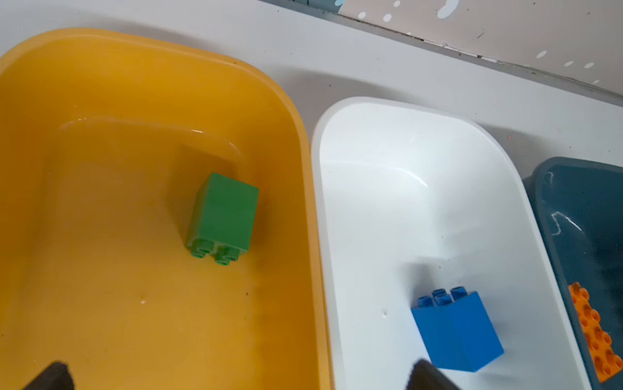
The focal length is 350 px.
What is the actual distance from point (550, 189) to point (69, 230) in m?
0.38

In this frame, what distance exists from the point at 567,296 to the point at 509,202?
0.06 metres

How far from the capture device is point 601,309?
372 millimetres

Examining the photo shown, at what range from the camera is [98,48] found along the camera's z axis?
6.40 inches

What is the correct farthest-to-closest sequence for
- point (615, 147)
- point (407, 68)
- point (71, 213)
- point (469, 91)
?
1. point (615, 147)
2. point (469, 91)
3. point (407, 68)
4. point (71, 213)

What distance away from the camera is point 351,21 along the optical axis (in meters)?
0.39

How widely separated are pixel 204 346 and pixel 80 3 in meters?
0.24

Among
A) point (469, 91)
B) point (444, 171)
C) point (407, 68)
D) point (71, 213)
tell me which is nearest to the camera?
point (71, 213)

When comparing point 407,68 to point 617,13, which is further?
point 617,13

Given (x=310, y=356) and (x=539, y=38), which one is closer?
(x=310, y=356)

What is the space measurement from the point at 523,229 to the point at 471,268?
0.04 m

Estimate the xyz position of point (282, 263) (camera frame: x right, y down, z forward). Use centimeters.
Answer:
(-1.8, 3.6, 20.0)

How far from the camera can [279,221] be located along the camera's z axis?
207 millimetres

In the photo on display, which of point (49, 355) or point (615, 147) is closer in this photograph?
point (49, 355)

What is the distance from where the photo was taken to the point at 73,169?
187 millimetres

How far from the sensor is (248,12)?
30.0cm

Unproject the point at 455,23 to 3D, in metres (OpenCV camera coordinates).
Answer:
(0.156, -0.182, 0.427)

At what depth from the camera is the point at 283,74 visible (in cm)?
29.5

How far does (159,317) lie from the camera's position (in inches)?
7.46

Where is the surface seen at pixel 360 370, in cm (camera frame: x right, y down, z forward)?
(2.8, 10.6, 24.2)

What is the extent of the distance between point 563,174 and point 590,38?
257 millimetres

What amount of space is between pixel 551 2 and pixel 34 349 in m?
0.55

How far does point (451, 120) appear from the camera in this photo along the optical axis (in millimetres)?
270
